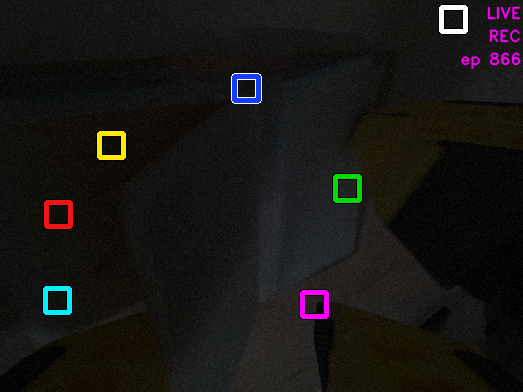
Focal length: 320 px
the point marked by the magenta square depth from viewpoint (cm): 20
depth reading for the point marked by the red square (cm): 7
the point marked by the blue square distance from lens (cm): 9
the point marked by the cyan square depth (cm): 8
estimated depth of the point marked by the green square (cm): 15
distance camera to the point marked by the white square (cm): 15
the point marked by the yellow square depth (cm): 7
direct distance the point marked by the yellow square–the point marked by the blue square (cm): 4
